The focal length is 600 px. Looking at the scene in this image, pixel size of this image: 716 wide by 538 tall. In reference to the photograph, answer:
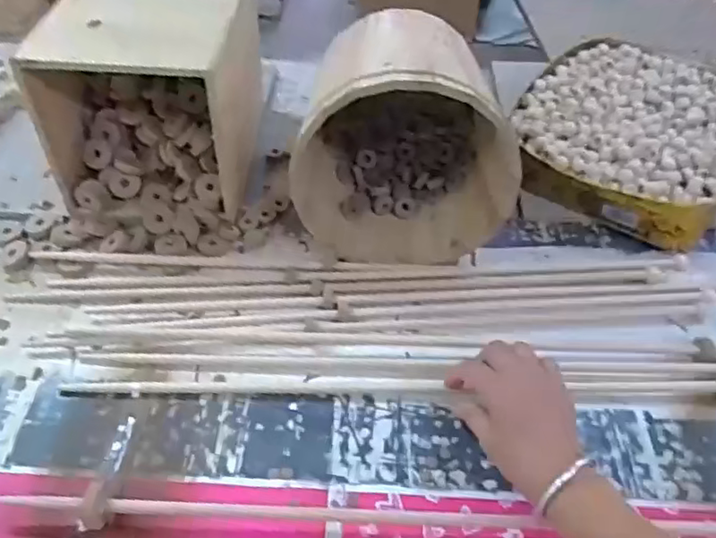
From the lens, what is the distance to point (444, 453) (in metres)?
0.528

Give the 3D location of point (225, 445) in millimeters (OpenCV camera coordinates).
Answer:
(-118, 157, 527)

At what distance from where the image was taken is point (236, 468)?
0.511 metres

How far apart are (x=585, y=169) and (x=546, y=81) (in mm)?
202

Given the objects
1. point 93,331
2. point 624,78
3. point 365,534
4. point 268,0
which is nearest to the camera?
point 365,534

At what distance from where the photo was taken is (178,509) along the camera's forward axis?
480 millimetres

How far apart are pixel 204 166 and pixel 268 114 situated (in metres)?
0.240

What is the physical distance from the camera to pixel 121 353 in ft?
1.920

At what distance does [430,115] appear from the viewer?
0.754 metres

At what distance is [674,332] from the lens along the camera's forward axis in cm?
62.5

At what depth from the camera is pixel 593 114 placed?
0.778m

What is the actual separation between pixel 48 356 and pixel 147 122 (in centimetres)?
29.1

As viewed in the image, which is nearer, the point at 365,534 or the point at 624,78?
the point at 365,534

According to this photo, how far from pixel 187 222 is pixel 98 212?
0.343 feet

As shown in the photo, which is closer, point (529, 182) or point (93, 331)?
point (93, 331)

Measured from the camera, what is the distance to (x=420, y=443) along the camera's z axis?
534 mm

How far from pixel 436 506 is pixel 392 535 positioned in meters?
0.045

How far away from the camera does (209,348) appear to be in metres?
0.594

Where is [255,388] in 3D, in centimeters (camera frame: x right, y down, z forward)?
(-9.8, 11.4, 56.9)

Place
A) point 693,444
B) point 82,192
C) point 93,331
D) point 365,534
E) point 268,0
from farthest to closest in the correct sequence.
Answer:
point 268,0 > point 82,192 > point 93,331 > point 693,444 > point 365,534

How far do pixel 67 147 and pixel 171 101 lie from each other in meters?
0.129

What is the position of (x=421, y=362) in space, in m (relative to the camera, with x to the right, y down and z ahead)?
(0.063, 0.094, 0.593)

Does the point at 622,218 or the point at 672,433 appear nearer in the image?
the point at 672,433
